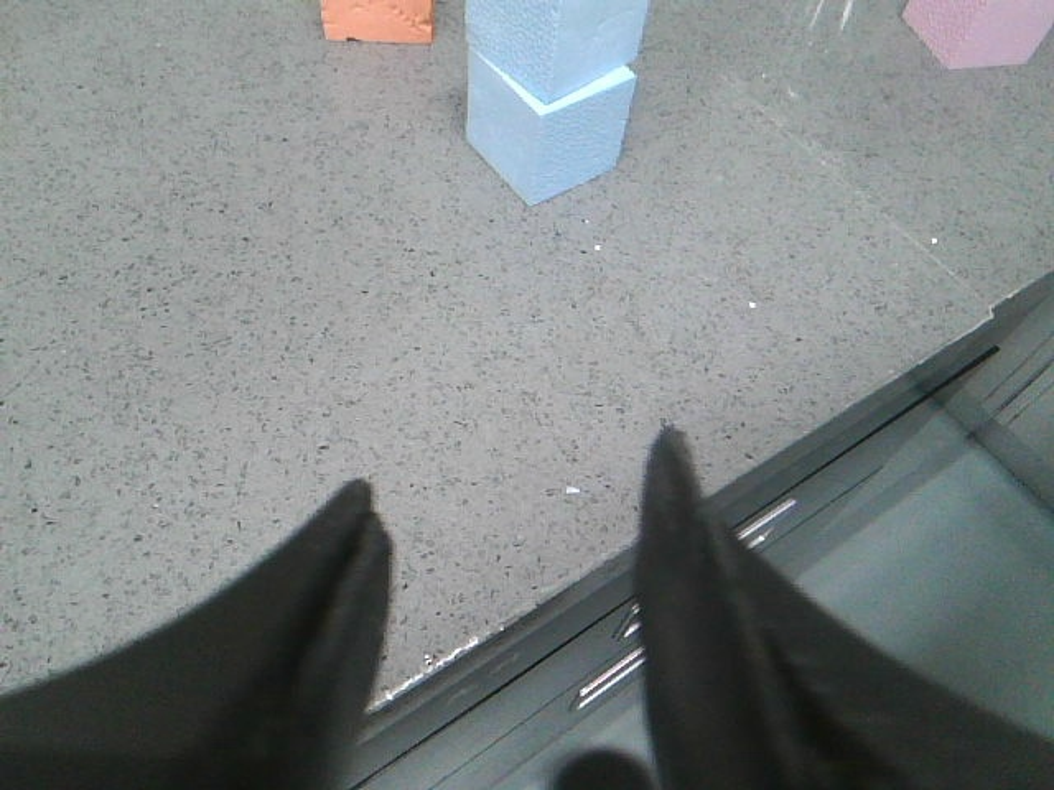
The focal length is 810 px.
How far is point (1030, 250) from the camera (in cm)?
43.7
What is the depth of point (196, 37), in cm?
46.8
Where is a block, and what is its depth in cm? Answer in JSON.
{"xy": [554, 45], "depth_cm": 35.0}
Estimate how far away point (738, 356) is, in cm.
37.6
